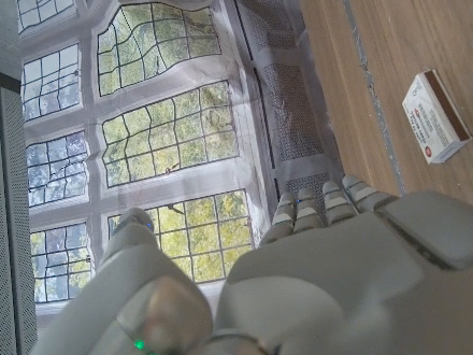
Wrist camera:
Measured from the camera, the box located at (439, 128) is 160 mm away.
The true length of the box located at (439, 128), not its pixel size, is 55 mm.
